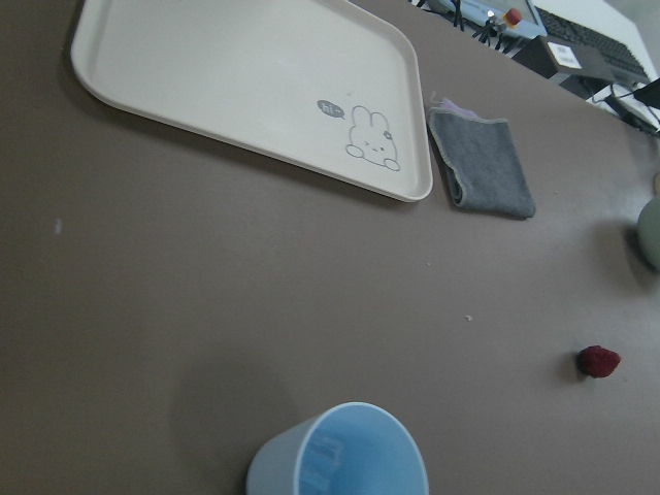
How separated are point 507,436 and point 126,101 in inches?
15.34

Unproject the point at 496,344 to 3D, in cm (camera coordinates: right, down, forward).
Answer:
(15.0, 8.6, 43.4)

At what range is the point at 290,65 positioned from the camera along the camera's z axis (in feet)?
1.409

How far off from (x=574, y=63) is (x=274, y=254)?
793 mm

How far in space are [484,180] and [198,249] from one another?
0.315 meters

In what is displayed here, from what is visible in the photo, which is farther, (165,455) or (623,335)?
(623,335)

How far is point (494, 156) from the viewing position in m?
0.532

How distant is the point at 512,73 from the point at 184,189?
0.510m

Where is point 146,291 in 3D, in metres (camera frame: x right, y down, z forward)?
(-0.112, 0.025, 0.292)

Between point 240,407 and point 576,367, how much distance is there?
356 mm

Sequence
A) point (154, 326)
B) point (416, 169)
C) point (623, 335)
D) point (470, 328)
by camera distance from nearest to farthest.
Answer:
point (154, 326) < point (470, 328) < point (416, 169) < point (623, 335)

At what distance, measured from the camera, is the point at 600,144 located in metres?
0.711

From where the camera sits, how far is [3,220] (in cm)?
26.6

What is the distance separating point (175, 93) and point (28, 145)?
10.9 cm

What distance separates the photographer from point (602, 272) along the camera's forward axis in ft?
1.891

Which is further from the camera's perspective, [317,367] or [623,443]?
[623,443]

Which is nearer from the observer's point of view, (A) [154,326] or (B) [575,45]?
(A) [154,326]

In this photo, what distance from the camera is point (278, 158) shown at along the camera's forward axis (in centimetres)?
37.8

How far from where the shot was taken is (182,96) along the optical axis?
0.357m

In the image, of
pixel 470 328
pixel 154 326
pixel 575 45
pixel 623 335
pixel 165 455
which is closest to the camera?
pixel 165 455

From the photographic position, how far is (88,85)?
0.313 metres

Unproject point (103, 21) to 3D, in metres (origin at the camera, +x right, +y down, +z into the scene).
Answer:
(-0.164, -0.166, 0.346)

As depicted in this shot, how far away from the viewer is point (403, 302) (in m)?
0.395
